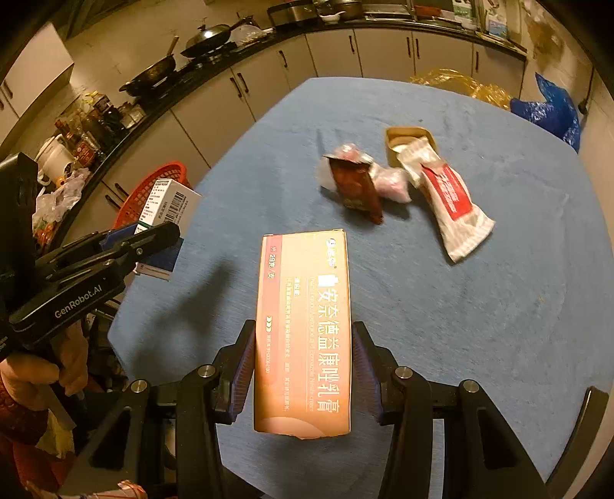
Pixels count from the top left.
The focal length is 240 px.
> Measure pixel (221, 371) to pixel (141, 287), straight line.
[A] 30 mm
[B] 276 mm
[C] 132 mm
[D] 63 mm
[B] 276 mm
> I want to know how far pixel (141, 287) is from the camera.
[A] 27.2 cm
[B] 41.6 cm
[A] 27.2 cm
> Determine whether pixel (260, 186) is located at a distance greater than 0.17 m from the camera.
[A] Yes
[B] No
[A] Yes
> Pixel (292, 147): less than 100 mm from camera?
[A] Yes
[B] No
[B] No
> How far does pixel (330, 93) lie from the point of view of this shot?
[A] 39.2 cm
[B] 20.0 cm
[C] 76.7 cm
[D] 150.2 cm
[A] 39.2 cm
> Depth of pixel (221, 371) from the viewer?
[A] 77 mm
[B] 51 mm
[A] 77 mm
